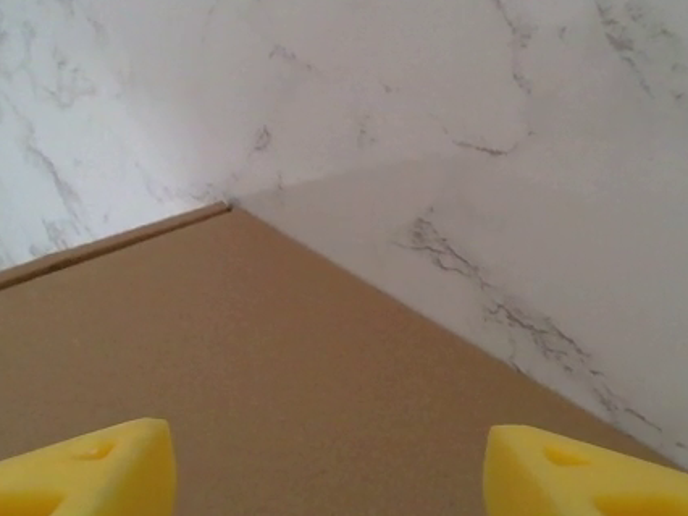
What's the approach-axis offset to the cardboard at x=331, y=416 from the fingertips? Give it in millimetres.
About 64mm along the axis.
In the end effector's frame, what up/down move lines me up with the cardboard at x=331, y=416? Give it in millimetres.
Move the gripper 52mm down.
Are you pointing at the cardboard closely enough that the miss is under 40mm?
nope
